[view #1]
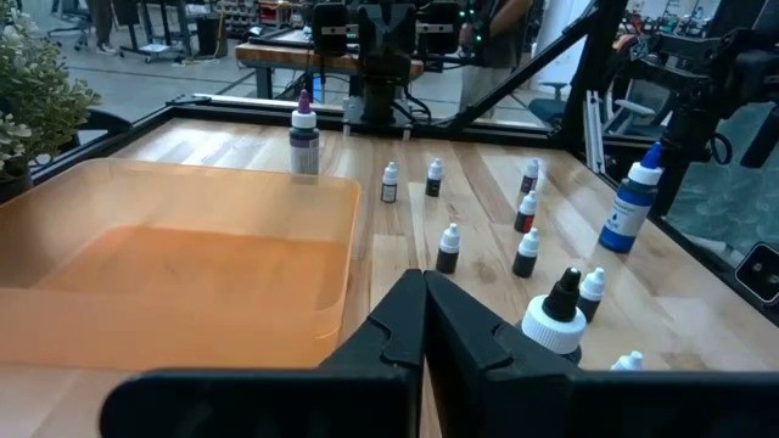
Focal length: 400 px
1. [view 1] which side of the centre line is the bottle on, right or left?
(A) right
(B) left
A
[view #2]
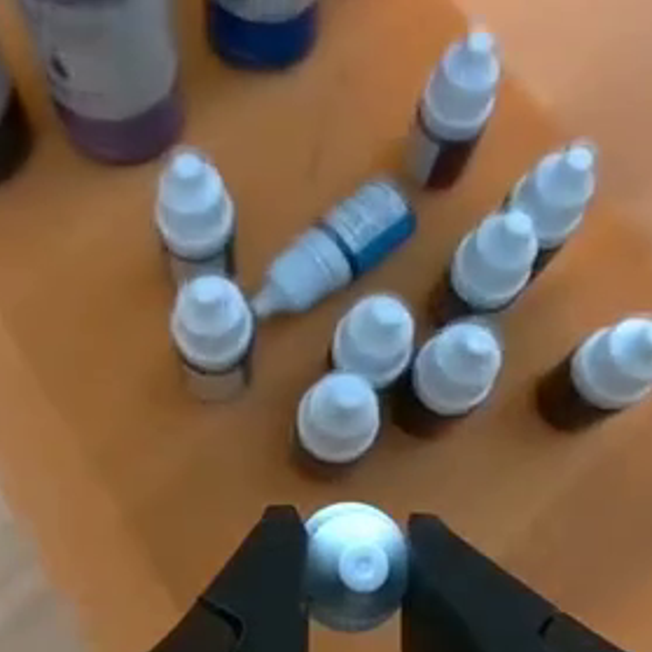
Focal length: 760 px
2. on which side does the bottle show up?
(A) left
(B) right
B
